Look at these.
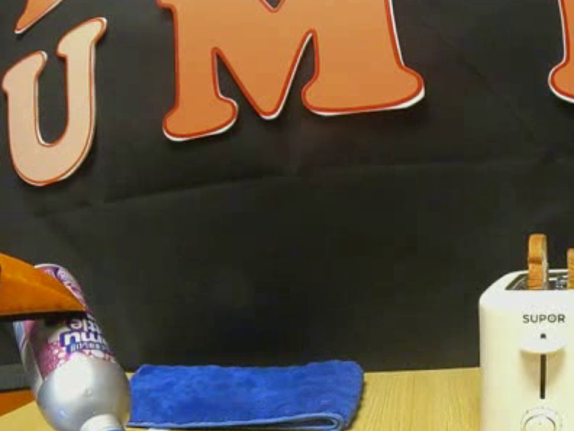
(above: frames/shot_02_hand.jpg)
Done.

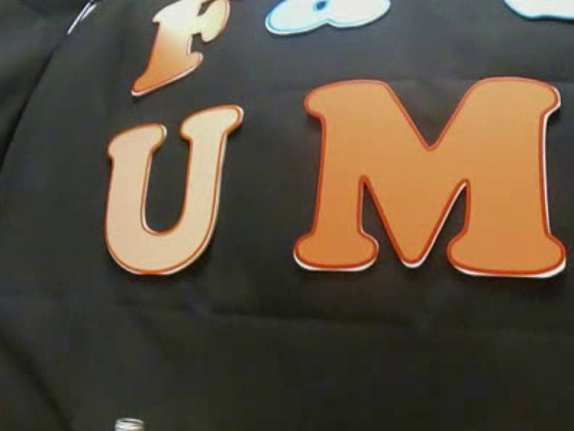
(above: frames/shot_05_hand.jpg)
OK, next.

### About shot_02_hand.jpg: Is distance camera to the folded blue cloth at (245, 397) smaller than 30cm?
Nope.

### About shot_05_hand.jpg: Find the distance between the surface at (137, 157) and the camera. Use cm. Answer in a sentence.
The camera is 86.1cm from the surface at (137, 157).

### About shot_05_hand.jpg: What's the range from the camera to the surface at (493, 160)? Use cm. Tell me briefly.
57.9cm or so.

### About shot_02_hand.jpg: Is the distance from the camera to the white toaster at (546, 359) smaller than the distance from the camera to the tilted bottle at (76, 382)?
Nope.

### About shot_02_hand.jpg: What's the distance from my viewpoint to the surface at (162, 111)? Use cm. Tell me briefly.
Estimated at 68.8cm.

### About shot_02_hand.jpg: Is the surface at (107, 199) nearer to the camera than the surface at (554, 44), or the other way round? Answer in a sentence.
The surface at (554, 44) is closer to the camera.

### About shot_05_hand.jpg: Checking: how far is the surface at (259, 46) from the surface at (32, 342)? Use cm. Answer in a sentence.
I get 80.5cm.

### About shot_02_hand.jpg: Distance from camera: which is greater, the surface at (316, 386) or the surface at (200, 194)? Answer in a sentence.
The farther one is the surface at (200, 194).

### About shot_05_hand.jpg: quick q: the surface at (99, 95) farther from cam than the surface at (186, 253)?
Yep.

